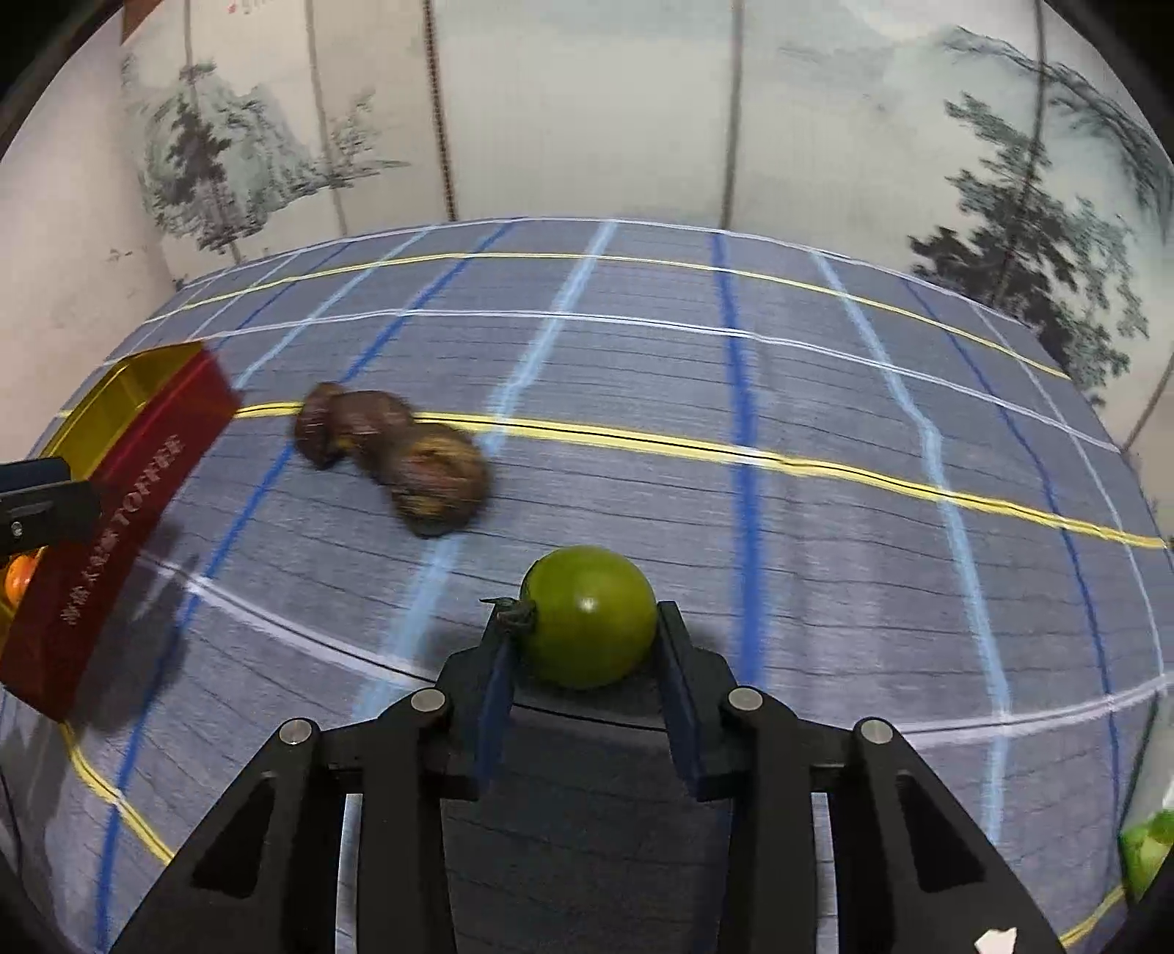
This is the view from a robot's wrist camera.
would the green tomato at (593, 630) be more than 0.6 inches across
Yes
